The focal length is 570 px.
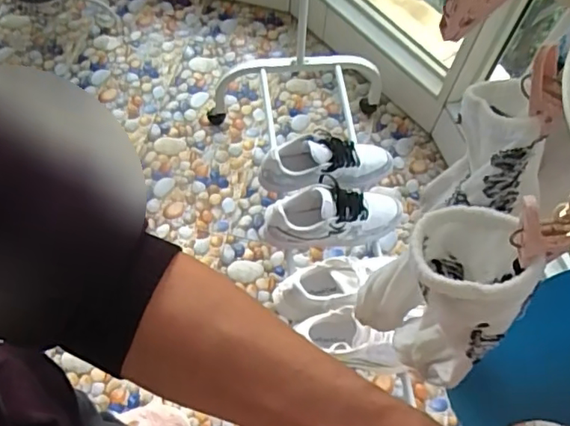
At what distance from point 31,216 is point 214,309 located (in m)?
0.110

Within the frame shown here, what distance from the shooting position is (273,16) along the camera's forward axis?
1.703 m

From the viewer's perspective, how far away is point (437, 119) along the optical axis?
4.930 ft

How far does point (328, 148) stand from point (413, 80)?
0.474 metres

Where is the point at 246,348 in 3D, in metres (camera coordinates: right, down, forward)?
(-0.021, 0.075, 0.315)

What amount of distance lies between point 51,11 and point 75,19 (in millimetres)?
108

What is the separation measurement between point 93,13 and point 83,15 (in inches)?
1.26

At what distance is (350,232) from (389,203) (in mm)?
103

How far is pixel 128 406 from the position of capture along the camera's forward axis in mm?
1211

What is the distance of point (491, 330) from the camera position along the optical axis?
273 mm

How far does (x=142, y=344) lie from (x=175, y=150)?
1264 mm

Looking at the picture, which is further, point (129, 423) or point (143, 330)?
point (129, 423)

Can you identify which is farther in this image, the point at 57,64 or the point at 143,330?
the point at 57,64

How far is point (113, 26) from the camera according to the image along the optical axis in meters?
1.674

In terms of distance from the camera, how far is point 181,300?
1.042 ft

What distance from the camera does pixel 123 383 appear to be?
1219mm

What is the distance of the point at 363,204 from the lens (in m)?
1.155

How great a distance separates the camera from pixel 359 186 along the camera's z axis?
1258 millimetres

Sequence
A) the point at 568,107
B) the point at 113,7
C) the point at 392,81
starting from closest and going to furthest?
1. the point at 568,107
2. the point at 392,81
3. the point at 113,7

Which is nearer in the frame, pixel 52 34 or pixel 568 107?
pixel 568 107

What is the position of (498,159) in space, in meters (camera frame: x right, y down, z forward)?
(0.108, -0.027, 0.287)

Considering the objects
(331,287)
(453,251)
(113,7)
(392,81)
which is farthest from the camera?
(113,7)

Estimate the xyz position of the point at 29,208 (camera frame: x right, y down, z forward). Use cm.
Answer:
(-13.6, -0.2, 30.2)
